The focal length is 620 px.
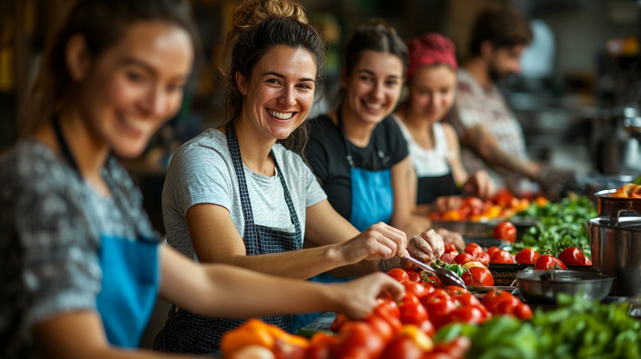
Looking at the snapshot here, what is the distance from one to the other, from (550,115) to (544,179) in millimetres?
5441

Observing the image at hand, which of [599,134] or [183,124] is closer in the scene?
[599,134]

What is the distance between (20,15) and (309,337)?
17.5 feet

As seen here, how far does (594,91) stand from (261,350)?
11776mm

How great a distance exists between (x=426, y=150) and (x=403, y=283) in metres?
2.46

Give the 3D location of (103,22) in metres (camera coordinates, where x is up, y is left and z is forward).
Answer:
(0.35, 0.48, 1.38)

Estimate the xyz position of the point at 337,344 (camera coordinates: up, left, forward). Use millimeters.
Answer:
(-357, -37, 1349)

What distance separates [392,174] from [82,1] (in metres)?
2.38

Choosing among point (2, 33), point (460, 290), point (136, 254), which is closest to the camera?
point (136, 254)

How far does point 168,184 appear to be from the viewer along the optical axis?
2305 millimetres

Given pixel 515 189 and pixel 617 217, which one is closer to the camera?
pixel 617 217

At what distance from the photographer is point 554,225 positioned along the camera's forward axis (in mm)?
3311

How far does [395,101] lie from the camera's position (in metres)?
3.36

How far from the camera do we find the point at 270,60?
2422mm

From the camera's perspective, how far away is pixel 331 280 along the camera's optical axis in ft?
10.3

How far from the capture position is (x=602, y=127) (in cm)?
495

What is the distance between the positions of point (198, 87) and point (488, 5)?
4.77m

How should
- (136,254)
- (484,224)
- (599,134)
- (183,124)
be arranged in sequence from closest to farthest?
(136,254) < (484,224) < (599,134) < (183,124)

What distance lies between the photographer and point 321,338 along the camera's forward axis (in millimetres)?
1431

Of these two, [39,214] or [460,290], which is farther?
[460,290]

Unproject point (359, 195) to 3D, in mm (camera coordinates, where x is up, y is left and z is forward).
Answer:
(-85, -204, 3311)

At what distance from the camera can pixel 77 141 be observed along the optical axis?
4.66ft

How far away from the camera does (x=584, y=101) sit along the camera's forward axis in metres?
11.5
